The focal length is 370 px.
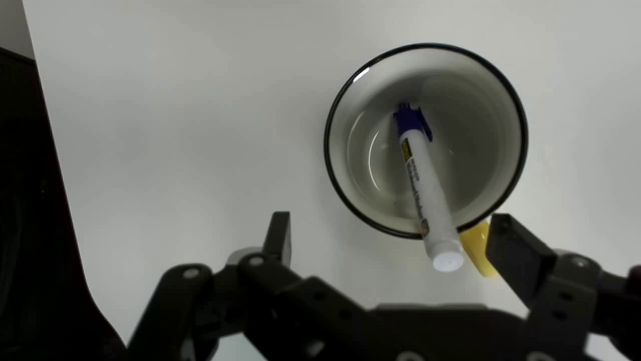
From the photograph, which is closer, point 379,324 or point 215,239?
point 379,324

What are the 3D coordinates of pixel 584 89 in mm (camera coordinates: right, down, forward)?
(167, -59, 234)

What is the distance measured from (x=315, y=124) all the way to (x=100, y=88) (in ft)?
0.687

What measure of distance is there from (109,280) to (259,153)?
17.7cm

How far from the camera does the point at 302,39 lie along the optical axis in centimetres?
28.6

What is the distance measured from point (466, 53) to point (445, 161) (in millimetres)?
83

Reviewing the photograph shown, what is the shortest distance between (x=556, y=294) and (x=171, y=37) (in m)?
0.332

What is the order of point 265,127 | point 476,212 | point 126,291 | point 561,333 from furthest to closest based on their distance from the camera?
1. point 126,291
2. point 265,127
3. point 476,212
4. point 561,333

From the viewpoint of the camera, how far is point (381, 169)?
257 mm

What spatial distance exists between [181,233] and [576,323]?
283 mm

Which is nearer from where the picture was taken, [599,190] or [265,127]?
[599,190]

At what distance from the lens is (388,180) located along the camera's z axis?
256 millimetres

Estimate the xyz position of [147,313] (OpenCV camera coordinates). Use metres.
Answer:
(-0.044, 0.033, 0.092)

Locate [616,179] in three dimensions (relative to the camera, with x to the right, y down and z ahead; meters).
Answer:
(0.181, -0.002, 0.227)

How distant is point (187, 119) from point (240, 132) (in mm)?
51

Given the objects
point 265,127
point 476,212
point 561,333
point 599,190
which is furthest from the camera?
point 265,127

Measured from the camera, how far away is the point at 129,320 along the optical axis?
314 millimetres

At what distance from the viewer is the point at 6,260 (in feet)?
1.241

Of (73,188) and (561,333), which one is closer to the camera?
(561,333)

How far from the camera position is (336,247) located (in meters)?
0.270

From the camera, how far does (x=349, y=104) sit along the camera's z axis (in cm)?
20.3

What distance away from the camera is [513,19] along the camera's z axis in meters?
0.247

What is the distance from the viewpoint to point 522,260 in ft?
0.438
